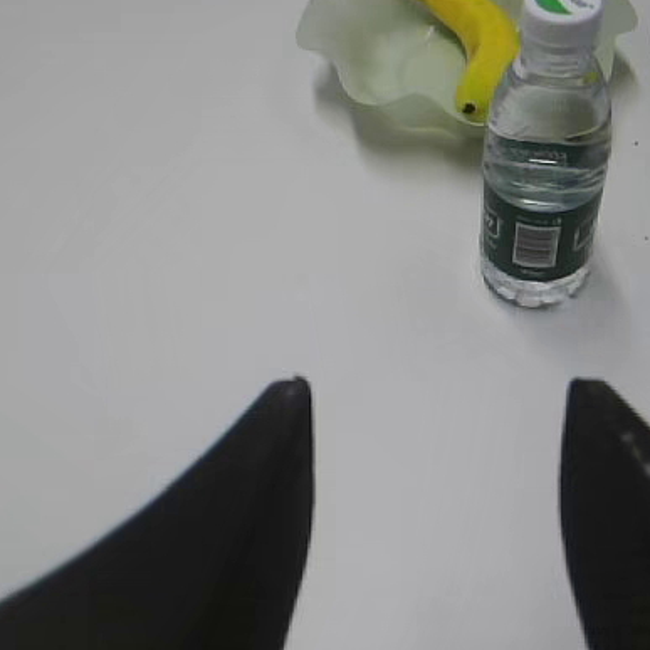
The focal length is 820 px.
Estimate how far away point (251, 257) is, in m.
0.47
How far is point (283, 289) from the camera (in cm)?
44.9
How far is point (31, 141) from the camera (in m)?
0.54
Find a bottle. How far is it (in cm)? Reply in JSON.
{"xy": [548, 125], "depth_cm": 34.8}
